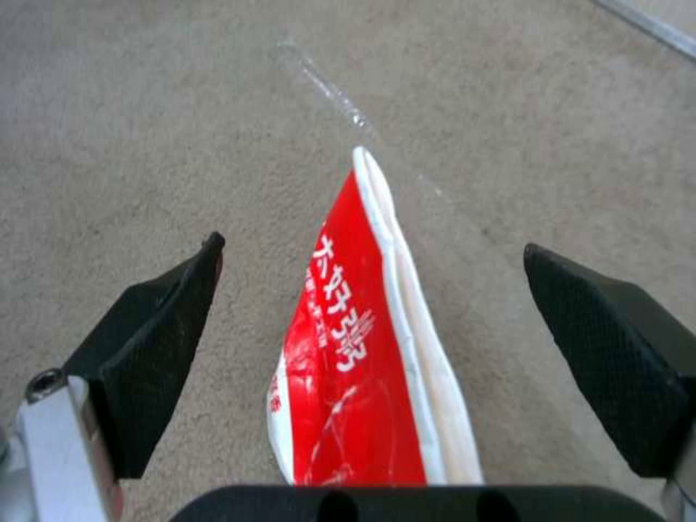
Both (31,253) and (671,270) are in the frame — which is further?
(671,270)

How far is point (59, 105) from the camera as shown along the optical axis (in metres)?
0.305

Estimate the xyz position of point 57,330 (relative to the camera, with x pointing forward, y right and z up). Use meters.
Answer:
(0.215, -0.179, -0.032)

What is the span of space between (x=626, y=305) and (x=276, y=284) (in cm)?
19.9

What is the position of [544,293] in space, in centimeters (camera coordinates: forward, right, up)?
(11.1, 6.2, -0.7)

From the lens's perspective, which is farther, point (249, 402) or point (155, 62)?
point (155, 62)

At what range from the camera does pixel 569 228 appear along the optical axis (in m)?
0.295

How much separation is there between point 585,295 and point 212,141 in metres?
0.291

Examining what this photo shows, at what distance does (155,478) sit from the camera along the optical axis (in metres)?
0.184

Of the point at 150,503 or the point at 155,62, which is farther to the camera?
the point at 155,62

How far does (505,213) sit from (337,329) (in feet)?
0.604

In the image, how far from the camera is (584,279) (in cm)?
9.2

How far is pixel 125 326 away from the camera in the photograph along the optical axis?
80mm

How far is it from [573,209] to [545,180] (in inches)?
1.20

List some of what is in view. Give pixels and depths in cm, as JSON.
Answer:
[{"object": "flattened red paper cup", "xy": [349, 364], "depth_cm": 17.7}]

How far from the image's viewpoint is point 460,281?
26.2cm

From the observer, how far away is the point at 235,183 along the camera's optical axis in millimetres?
284

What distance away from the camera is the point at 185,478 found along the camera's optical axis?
185 millimetres
